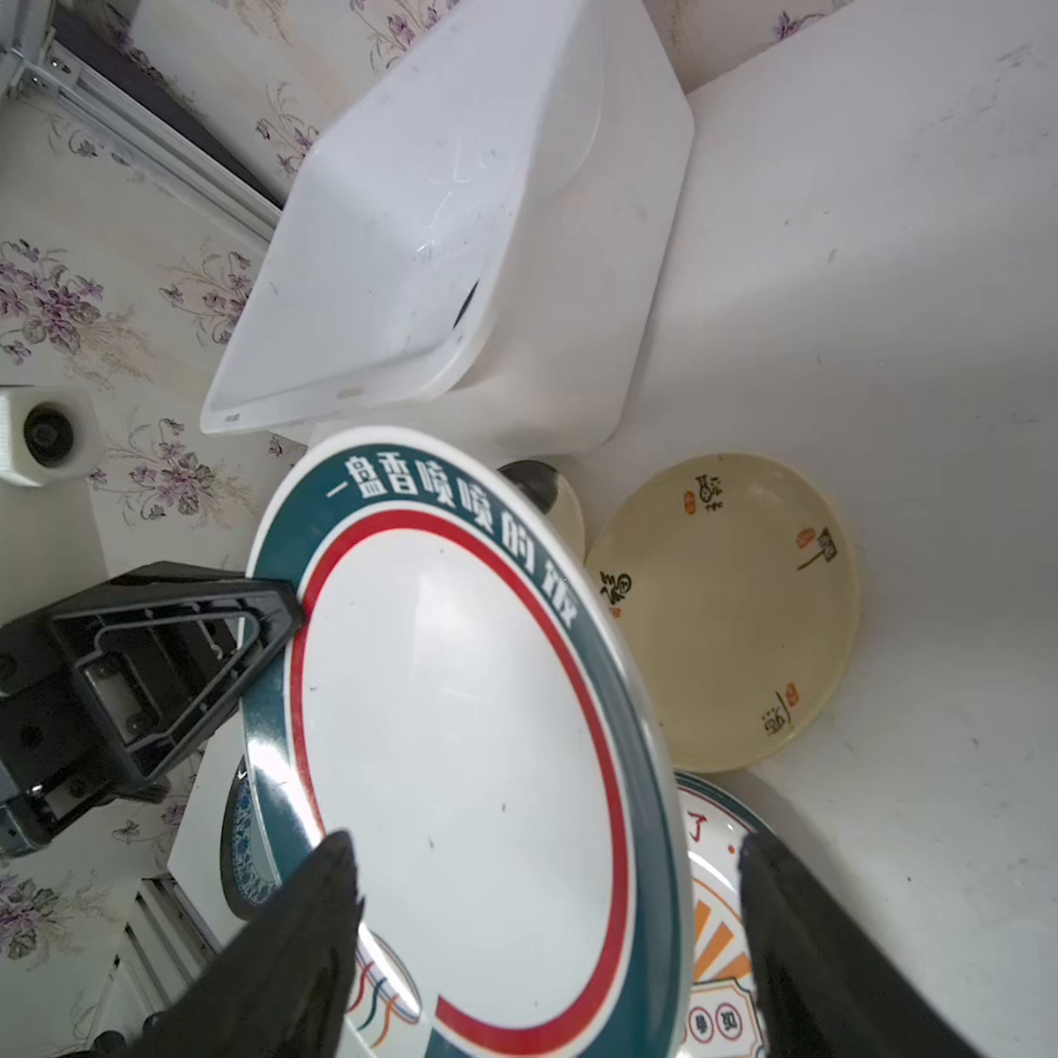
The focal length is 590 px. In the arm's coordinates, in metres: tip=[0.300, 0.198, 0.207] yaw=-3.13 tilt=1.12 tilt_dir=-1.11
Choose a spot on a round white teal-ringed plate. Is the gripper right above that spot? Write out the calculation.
Round white teal-ringed plate: at (451, 729)
Spot straight below the gripper: (640, 860)
Error right in the image ≈ -0.058 m
Error up in the image ≈ 0.030 m
Image right, in the arm's axes = (cos(yaw), sin(yaw)) = (cos(-3.13), sin(-3.13)) = (-1.000, -0.012)
Image up, in the arm's axes = (-sin(yaw), cos(yaw)) = (0.012, -1.000)
Move = error right × image right + error up × image up = -0.058 × (-1.000, -0.012) + 0.030 × (0.012, -1.000) = (0.058, -0.029) m
Goal = tip + move = (0.300, 0.198) + (0.058, -0.029) = (0.358, 0.169) m
Distance to move = √(0.058² + (-0.029)²) = 0.065 m
Lined up (within 0.02 m)? 0.065 ≥ 0.02, so no
